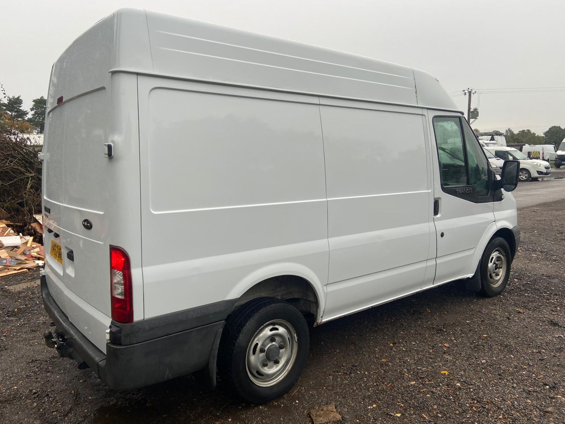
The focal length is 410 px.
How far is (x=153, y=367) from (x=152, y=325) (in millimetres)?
263

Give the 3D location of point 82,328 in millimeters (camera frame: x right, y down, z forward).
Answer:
(-1357, 788, 2766)

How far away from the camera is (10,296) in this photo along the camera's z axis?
5.38 m

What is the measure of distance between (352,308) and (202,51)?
2.37 meters

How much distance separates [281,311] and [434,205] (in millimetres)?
2031

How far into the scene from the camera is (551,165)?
127 ft

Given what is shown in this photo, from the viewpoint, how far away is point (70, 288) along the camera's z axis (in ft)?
9.68

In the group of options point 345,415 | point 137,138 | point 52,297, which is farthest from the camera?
point 52,297

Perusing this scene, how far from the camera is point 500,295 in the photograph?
5.15 meters

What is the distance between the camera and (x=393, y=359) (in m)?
3.62

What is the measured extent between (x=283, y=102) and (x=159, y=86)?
3.03 feet

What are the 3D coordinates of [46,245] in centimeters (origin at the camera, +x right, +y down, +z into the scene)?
(-207, 30, 358)

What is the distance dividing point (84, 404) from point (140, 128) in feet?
6.96

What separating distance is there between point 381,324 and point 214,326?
228cm

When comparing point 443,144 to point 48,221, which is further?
point 443,144

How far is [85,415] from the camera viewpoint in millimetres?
2877

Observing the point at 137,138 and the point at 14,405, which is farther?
the point at 14,405

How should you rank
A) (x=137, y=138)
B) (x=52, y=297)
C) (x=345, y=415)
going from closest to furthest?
1. (x=137, y=138)
2. (x=345, y=415)
3. (x=52, y=297)

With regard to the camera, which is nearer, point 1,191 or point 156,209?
point 156,209

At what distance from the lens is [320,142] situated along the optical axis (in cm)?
316

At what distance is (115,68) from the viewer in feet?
7.45

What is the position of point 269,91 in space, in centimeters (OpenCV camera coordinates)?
(-9, -85, 288)

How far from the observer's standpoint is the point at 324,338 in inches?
159
